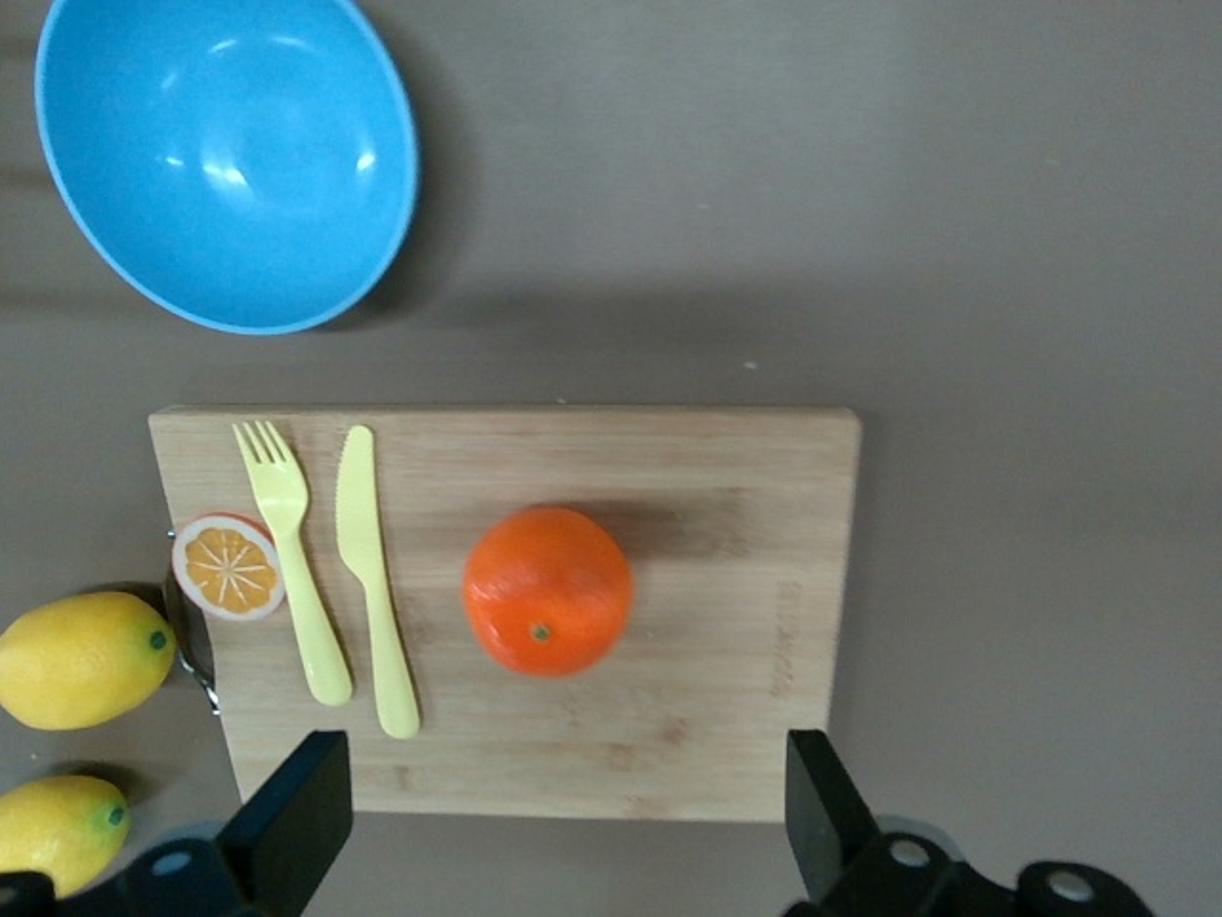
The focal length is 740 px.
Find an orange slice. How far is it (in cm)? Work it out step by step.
Location: (226, 562)
Opposite edges: (172, 567), (279, 567)
Span in the image = 279 - 172 = 107 px
Actual span ≈ 5.4 cm
Distance from the camera = focal length * actual span / span in the image = 740 * 5.4 / 107 = 37.3 cm
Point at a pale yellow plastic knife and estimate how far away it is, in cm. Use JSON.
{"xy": [358, 526], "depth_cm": 35.4}
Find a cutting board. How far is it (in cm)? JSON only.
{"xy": [722, 501], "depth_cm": 34.7}
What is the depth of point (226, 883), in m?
0.099
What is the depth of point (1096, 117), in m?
0.298
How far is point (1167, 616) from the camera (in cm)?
37.5
